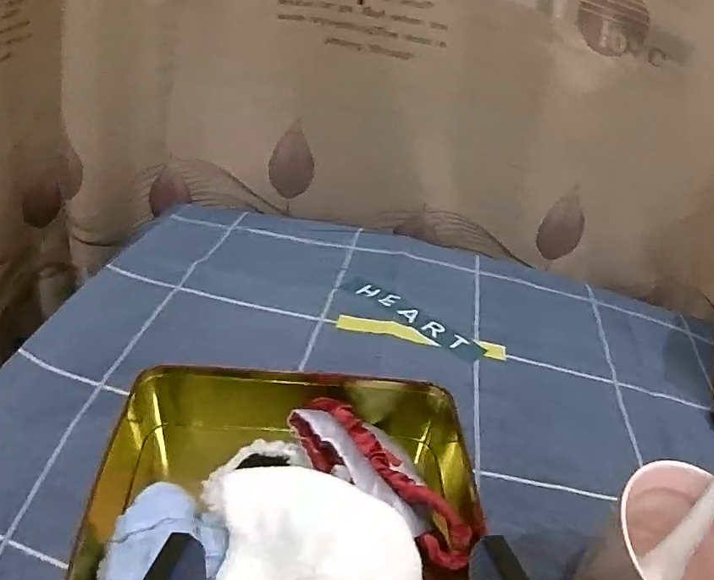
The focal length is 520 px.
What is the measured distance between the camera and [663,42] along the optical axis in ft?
1.28

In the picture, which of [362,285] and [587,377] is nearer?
[587,377]

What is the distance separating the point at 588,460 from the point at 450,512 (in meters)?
0.15

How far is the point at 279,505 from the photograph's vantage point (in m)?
0.18

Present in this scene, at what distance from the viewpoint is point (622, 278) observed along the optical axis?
1.739 feet

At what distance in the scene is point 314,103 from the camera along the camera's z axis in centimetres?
49.0

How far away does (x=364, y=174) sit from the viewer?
1.717 feet

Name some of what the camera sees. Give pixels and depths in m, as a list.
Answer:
- pale blue cloth [149,536]: 0.178 m
- gold tin tray [193,401]: 0.282 m

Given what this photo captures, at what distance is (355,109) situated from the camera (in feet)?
1.59

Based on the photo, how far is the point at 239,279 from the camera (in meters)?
0.44

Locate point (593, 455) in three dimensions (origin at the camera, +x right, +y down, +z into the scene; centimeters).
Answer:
(16.4, 10.7, 31.7)

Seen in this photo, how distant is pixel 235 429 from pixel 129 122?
15.34 inches

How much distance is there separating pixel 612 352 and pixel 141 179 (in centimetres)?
53.1

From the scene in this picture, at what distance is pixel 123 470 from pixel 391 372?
0.20 metres

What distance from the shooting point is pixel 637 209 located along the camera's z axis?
48.8cm

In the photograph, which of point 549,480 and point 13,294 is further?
point 13,294

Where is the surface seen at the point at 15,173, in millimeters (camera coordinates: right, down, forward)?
(-411, -167, 533)

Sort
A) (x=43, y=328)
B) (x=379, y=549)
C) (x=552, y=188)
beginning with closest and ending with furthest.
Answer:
(x=379, y=549) < (x=43, y=328) < (x=552, y=188)
